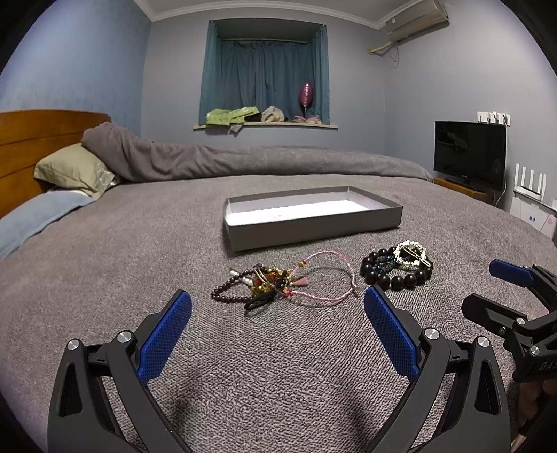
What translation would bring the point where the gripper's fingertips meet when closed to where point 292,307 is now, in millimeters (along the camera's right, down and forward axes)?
(13, 35, 54)

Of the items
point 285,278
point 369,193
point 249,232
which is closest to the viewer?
point 285,278

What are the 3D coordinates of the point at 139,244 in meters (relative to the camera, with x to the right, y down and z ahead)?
(-0.234, 0.023, 0.305)

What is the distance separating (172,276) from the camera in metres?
0.230

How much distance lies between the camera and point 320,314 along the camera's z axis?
0.173m

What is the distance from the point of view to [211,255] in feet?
0.921

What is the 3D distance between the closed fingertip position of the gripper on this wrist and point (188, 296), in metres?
0.055

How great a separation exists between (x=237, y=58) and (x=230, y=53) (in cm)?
12.0

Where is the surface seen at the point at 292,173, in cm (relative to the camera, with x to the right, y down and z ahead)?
(5.7, -24.1, 89.3)

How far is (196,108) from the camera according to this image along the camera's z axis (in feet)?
6.367

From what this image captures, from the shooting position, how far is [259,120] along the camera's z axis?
2224mm

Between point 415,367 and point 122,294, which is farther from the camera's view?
point 122,294

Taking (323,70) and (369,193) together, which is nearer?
(369,193)

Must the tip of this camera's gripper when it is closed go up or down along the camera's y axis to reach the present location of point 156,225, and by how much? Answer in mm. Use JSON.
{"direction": "up", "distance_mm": 44}

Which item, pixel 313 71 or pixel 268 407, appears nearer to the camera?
pixel 268 407

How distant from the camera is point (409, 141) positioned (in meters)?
1.883

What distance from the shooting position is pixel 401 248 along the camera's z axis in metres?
0.229

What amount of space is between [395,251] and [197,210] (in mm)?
412

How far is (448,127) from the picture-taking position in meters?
1.149

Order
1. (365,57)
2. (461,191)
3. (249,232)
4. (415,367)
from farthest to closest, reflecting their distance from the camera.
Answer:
(365,57), (461,191), (249,232), (415,367)

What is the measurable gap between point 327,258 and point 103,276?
30.4 cm

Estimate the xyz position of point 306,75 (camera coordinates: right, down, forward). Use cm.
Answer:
(38.8, -215.0, 239.4)

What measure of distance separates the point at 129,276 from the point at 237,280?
0.478ft

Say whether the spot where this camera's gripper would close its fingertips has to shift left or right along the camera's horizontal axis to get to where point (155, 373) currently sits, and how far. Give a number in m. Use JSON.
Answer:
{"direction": "left", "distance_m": 0.047}

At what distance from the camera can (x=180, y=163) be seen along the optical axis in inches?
34.14

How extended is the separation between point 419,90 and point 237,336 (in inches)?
100.04

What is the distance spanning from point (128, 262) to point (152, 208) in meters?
0.297
